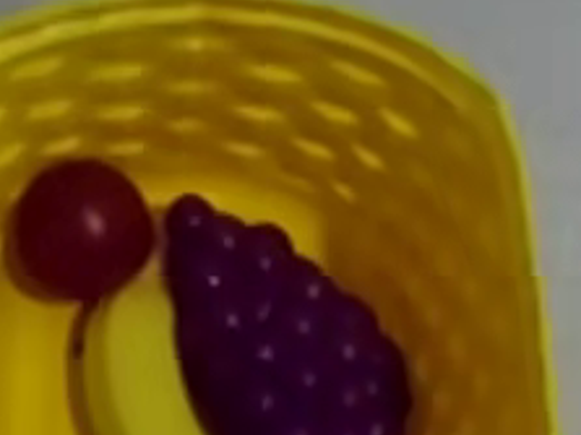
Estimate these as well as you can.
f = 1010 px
Q1. Tell me if the banana located at x=147, y=428 is beyond 25 inches from the camera.
A1. No

Q2. Less than 20 inches between the lens and the small red fruit located at x=82, y=225?
A2. Yes

Q3. From where this photo was taken, how far away is the spot at x=324, y=261? No need to be exact. Spell it out.
A3. Sixteen inches

Q4. Determine whether the spot at x=332, y=345 is positioned at a distance of less than 5.7 inches from the camera.
A4. No

Q5. Using depth, how far is the banana located at x=147, y=428 from the small red fruit located at x=82, y=225? No need to be exact. Spell it out.
A5. Three inches

Q6. Calculate the distance from the spot at x=9, y=225 to the spot at x=121, y=139. No need to be exact. Spell it out.
A6. Two inches

Q7. Q: distance between the spot at x=324, y=261 and the spot at x=332, y=345? No need to be exact. Spell it out.
A7. Two inches

